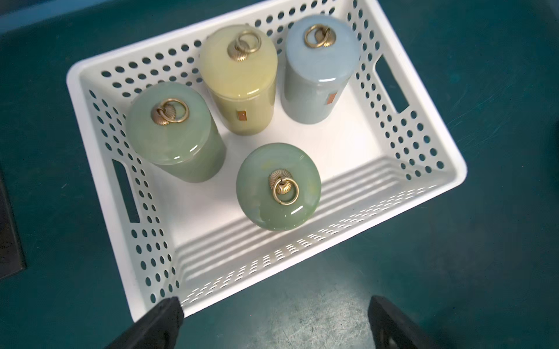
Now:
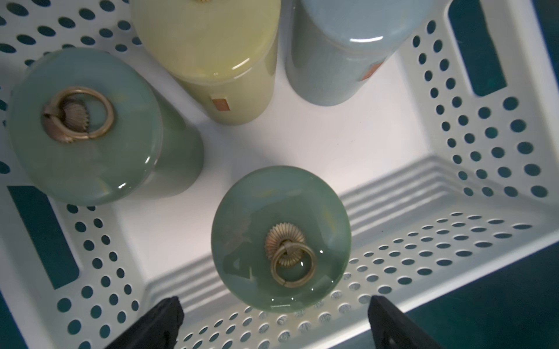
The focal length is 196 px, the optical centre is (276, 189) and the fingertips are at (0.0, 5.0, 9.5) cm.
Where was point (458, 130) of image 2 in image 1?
[394, 135]
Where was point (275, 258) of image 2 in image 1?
[275, 187]
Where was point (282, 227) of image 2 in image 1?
[279, 171]
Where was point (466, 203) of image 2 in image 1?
[409, 185]
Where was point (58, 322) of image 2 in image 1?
[131, 242]
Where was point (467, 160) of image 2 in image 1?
[402, 155]
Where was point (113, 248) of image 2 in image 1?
[157, 215]
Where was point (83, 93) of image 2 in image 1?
[175, 101]
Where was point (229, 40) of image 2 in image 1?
[248, 80]
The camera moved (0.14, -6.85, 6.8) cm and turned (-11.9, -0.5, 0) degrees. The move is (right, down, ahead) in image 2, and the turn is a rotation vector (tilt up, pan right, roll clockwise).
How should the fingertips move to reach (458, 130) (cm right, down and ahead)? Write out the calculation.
In image 1: (394, 135)
Lens distortion: small
With the camera's turn undone = (394, 135) rotated by (11.9, 0.5, 0) degrees = (407, 87)
Parallax in x = 407 - 458 = -51 px
Pixels from centre = 407 - 276 = 131 px
Depth = (focal length · move right - pixels from centre · move ahead) / parallax = (196 · 0.14 - 131 · 6.8) / (-51) = (27.44 - 890.8) / (-51) = -863.36 / (-51) = 16.9 cm
Right of the camera ≈ 15.8 cm
Down from the camera ≈ -4.8 cm
Offset = (right, down, depth) - fingertips = (15.8, -4.8, 16.9) - (0.0, 5.0, 9.5) = (15.8, -9.8, 7.4) cm
Is that point where the fingertips would close? no
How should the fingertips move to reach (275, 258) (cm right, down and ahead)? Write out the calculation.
In image 1: (275, 187)
Lens distortion: small
With the camera's turn undone = (275, 187) rotated by (11.9, 0.5, 0) degrees = (277, 146)
Parallax in y = 146 - 258 = -112 px
Pixels from centre = 146 - 189 = -43 px
Depth = (focal length · move down - pixels from centre · move ahead) / parallax = (196 · (-6.85) - (-43) · 6.8) / (-112) = (-1342.6 - (-292.4)) / (-112) = -1050.2 / (-112) = 9.4 cm
Right of the camera ≈ 0.0 cm
Down from the camera ≈ 3.1 cm
Offset = (right, down, depth) - fingertips = (0.0, 3.1, 9.4) - (0.0, 5.0, 9.5) = (0.0, -1.9, -0.1) cm
Is that point where the fingertips would close? no
